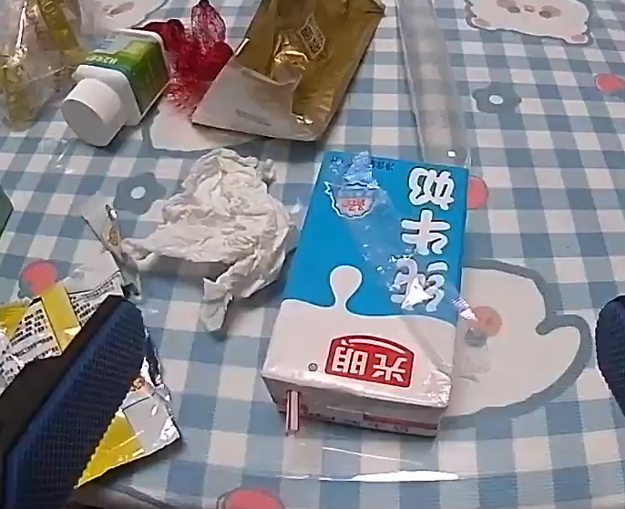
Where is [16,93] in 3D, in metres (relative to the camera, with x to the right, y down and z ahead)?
(-0.193, -0.093, 0.315)

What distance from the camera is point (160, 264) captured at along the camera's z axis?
10.58 inches

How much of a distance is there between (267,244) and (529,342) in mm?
121

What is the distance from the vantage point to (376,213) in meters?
0.23

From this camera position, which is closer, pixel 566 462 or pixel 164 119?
pixel 566 462

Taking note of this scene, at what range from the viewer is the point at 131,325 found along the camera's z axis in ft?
0.34

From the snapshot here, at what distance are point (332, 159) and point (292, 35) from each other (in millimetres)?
100

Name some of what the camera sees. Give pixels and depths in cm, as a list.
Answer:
- white bottle (112, 92): 29.7 cm
- gold bag (299, 46): 30.0 cm
- blue milk carton (376, 294): 20.6 cm
- crumpled tissue (226, 234): 24.7 cm

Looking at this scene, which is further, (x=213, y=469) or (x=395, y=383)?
(x=213, y=469)

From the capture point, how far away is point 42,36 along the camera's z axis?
31.8 centimetres

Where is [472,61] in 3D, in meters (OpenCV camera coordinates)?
(0.104, -0.125, 0.341)

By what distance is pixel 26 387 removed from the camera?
81 millimetres

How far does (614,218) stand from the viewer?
26.2 cm

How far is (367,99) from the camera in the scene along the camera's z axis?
1.071 feet

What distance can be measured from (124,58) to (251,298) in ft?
0.53

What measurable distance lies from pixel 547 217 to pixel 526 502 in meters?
0.14

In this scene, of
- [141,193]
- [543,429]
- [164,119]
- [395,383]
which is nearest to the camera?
[395,383]

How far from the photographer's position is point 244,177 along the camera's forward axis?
0.864 feet
